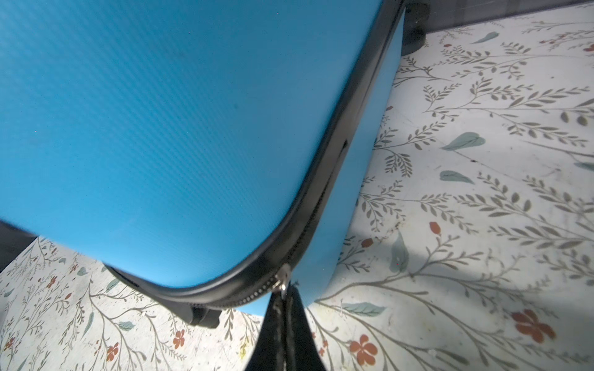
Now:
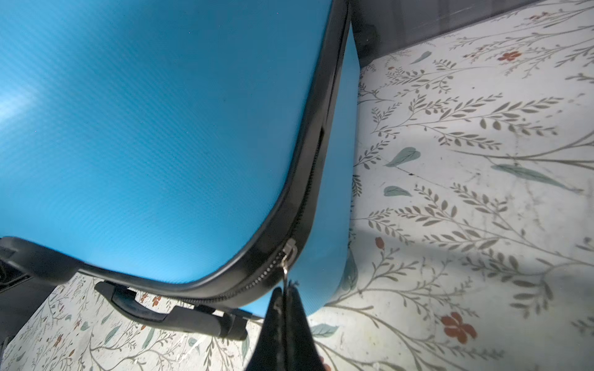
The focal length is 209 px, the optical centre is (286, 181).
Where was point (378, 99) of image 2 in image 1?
[431, 76]
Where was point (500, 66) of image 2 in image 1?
[587, 58]
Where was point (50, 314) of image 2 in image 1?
[41, 255]
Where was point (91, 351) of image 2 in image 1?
[91, 297]
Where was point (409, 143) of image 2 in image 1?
[471, 128]
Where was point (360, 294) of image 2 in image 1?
[412, 278]
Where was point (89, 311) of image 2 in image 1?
[87, 257]
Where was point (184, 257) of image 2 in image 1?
moved
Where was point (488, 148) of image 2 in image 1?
[571, 144]
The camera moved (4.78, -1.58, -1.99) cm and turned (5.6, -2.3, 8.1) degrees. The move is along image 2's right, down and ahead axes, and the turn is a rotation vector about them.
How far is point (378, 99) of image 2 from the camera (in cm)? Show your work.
Match in image 1: (431, 76)
Lens distortion: small, but non-square pixels can throw off triangulation
Depth by eye ~ 27.8 cm
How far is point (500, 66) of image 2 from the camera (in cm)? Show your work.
Match in image 1: (587, 58)
Lens distortion: small, but non-square pixels can throw off triangulation
Depth by eye ~ 20.7 cm
